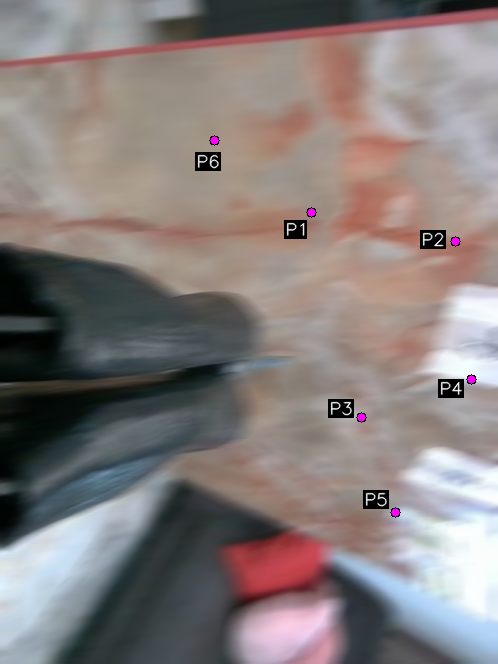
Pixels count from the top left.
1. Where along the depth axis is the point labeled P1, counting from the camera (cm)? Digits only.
28.6
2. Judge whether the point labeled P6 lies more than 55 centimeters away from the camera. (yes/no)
no
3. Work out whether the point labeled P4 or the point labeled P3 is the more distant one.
point labeled P3
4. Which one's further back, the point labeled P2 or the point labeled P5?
point labeled P5
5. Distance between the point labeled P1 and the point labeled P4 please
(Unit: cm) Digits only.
18.2
